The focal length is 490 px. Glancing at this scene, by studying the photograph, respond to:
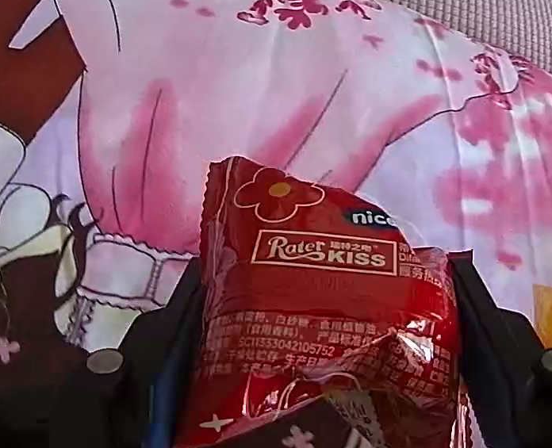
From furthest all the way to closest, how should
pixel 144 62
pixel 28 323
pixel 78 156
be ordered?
1. pixel 144 62
2. pixel 78 156
3. pixel 28 323

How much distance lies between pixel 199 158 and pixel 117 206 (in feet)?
0.145

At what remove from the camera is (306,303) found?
87 millimetres

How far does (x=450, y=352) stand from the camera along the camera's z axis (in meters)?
0.087

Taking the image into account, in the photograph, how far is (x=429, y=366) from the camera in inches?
3.31

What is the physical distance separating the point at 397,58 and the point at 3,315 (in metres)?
0.249

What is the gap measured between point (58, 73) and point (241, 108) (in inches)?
3.65

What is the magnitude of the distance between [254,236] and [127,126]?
0.450ft

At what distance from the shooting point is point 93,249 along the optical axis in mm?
187

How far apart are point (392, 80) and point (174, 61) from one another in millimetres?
123

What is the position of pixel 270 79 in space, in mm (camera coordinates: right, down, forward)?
(-3, -74, 245)

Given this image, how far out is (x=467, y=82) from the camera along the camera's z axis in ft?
0.925

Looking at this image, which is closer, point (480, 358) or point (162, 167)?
point (480, 358)

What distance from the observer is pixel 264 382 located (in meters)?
0.081

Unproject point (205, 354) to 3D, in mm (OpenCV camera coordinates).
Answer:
(-13, 25, 88)

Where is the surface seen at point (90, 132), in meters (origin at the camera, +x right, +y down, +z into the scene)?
(-0.083, -0.038, 0.204)

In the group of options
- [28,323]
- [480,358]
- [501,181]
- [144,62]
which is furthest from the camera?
[501,181]

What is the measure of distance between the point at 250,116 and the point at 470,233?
126 mm

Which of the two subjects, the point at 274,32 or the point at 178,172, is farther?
the point at 274,32

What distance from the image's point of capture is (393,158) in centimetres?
24.3

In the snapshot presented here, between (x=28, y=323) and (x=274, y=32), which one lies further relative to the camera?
(x=274, y=32)

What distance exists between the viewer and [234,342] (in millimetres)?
86

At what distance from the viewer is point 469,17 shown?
33.7 centimetres
